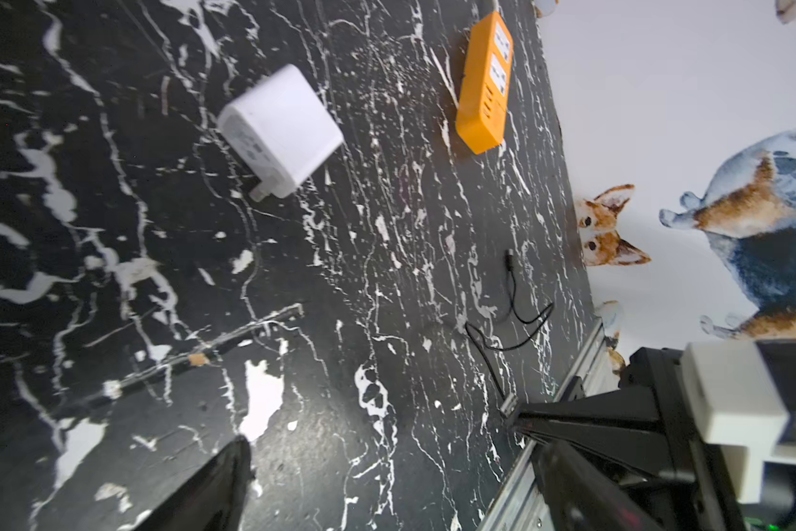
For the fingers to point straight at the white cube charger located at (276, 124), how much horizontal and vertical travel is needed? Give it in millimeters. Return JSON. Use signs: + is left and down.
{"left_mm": 66, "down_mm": -79}
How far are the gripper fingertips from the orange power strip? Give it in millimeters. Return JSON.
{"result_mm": 391}
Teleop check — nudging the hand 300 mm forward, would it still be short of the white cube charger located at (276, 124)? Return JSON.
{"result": false}
